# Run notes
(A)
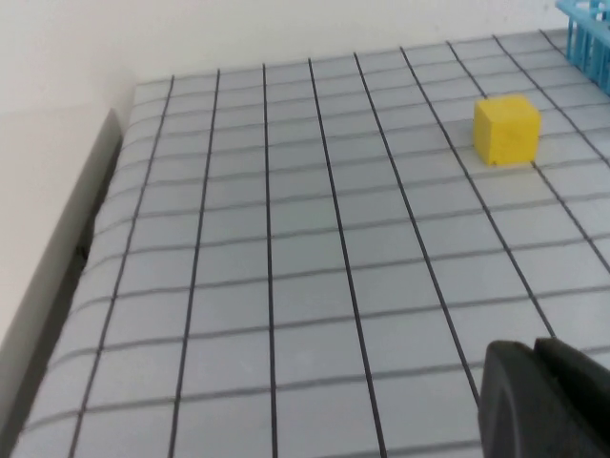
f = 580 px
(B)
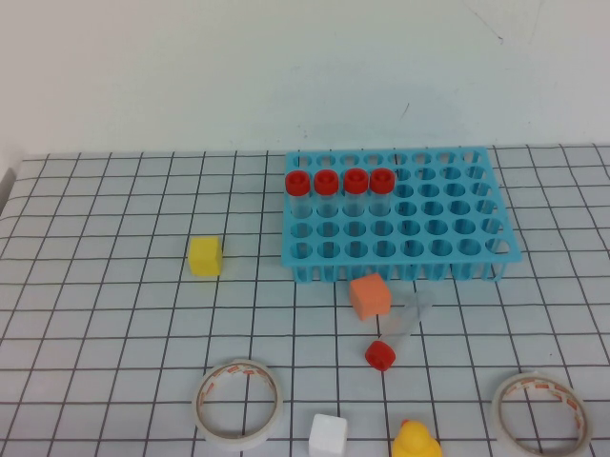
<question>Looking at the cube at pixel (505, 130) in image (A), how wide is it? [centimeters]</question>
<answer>approximately 5.0 cm</answer>
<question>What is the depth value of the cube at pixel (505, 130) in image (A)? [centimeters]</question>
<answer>approximately 43.1 cm</answer>
